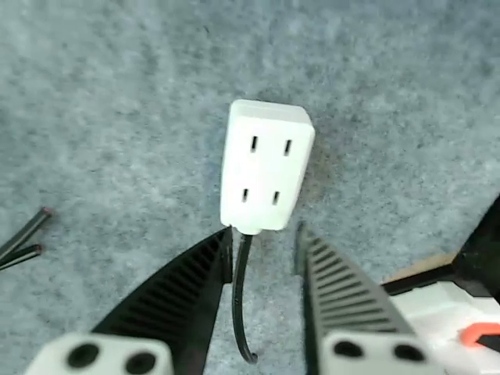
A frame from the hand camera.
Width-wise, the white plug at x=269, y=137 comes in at 1.1 inches.
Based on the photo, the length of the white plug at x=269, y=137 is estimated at 2.1 inches.
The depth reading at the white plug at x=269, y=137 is 4.6 inches.
